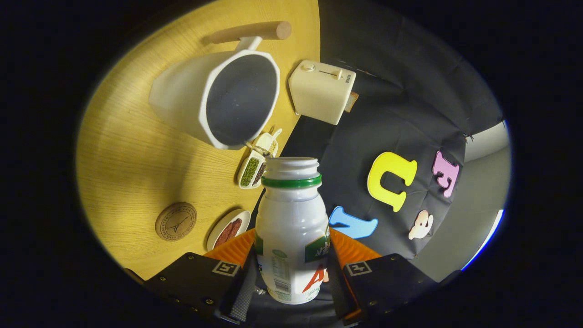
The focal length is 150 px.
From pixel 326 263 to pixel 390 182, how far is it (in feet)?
2.48

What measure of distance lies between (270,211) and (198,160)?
0.21 m

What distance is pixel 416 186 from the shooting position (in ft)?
2.17

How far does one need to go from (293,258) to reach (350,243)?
4.9cm

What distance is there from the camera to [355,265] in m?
0.07

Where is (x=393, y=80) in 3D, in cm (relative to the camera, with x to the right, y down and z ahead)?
(63.0, -65.3, 62.3)

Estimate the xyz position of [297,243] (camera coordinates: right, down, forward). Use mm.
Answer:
(2, 54, 86)

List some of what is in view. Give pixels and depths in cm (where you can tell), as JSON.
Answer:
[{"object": "round brown coaster", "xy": [176, 221], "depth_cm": 20.0}, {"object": "wooden table", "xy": [132, 159]}, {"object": "white plastic bottle", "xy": [291, 228], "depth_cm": 8.7}, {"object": "white cup", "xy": [237, 98]}, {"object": "cream toaster", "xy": [324, 91], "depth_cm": 34.6}]

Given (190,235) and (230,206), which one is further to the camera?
(230,206)

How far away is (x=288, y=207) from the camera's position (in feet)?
0.29

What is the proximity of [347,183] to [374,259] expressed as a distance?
661mm

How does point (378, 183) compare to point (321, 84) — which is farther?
point (378, 183)

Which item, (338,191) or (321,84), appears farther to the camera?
(338,191)

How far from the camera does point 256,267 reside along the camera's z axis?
9.5cm

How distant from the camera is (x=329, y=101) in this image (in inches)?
15.01

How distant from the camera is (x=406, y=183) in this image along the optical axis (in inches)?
26.30

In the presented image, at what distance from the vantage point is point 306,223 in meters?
0.09

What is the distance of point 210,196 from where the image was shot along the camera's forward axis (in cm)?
30.6
